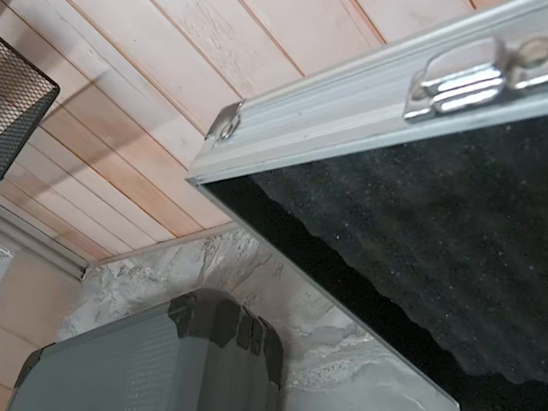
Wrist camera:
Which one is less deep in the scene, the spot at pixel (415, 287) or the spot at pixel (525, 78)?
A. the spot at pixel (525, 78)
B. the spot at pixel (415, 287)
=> A.
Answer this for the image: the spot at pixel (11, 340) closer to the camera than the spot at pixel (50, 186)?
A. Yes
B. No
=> B.
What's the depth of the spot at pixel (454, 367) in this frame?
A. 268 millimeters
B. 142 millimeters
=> A.
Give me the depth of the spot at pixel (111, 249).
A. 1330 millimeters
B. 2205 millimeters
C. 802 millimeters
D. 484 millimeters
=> C.
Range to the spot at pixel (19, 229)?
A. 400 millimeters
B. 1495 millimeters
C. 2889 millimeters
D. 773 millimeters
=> D.
